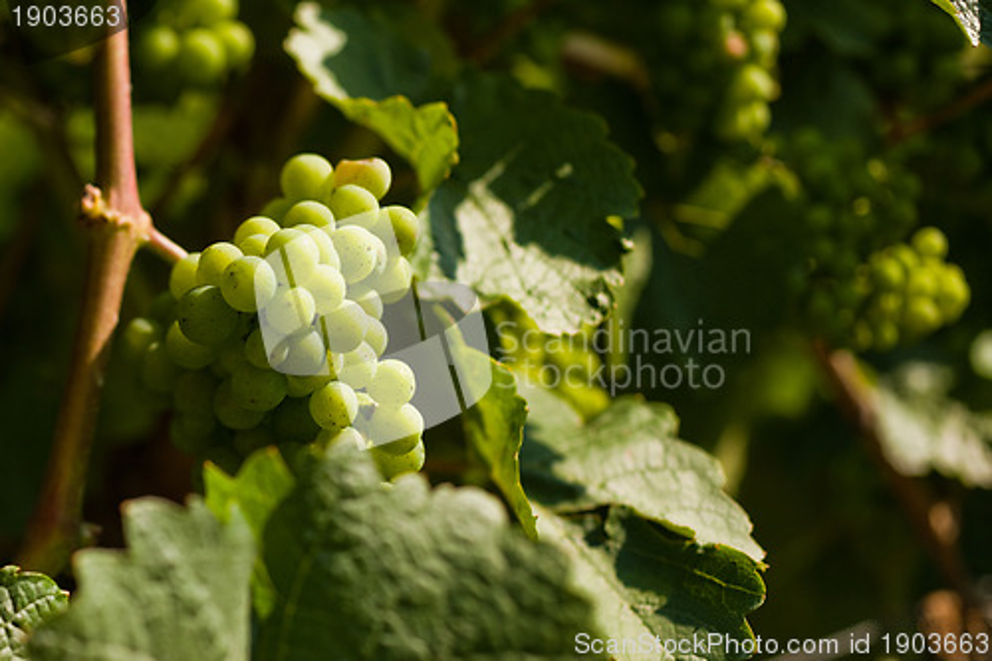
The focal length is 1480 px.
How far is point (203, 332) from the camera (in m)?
0.36
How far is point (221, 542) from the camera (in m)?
0.31
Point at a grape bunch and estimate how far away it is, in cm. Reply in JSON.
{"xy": [292, 326], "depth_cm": 35.6}
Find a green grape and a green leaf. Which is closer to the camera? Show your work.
Green grape: pixel (207, 316), depth ≈ 36.1 cm
Green leaf: pixel (409, 574), depth ≈ 31.5 cm
Compare the depths: 31.5 < 36.1
Closer to the camera: green leaf
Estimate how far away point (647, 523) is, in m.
0.43
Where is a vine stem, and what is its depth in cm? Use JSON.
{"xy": [98, 310], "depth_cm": 39.1}
